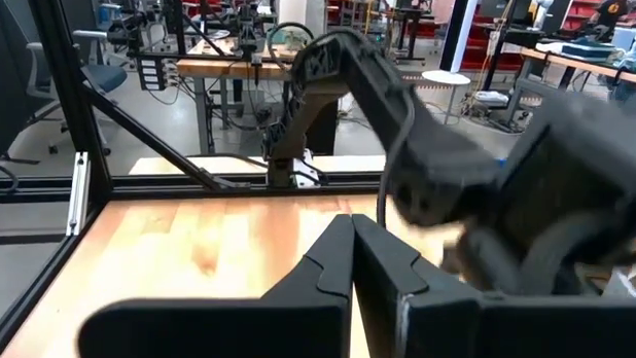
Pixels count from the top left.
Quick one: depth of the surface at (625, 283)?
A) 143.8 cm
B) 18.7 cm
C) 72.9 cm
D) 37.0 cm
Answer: A
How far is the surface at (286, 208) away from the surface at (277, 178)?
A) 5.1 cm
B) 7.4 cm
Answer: B
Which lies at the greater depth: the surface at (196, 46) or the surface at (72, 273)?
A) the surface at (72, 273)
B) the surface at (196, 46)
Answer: B
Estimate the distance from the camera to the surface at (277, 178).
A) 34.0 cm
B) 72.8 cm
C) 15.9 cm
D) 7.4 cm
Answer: B
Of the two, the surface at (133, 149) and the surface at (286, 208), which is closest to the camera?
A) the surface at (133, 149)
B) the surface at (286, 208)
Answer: B
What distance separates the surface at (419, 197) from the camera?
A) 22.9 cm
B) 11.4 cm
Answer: A
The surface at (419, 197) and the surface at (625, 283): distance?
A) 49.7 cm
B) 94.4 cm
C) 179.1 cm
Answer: C
